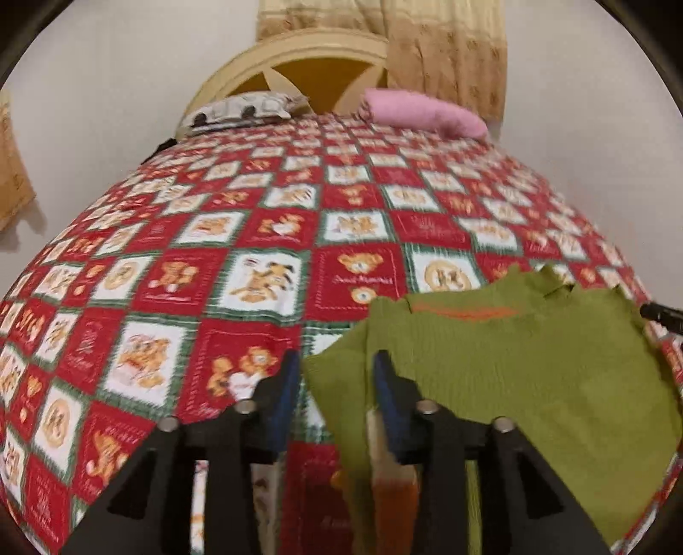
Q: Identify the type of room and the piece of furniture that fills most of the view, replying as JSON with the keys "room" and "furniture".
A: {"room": "bedroom", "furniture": "bed"}
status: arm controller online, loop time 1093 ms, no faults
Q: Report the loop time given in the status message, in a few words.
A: 1093 ms
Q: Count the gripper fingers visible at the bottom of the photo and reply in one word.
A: Two
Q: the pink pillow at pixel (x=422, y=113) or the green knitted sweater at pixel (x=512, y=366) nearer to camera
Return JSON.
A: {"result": "green knitted sweater"}
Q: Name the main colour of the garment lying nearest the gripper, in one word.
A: Green
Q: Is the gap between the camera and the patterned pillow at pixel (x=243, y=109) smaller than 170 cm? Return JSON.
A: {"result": true}
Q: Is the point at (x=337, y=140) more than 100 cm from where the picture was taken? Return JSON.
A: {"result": false}
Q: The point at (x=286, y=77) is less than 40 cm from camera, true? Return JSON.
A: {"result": false}
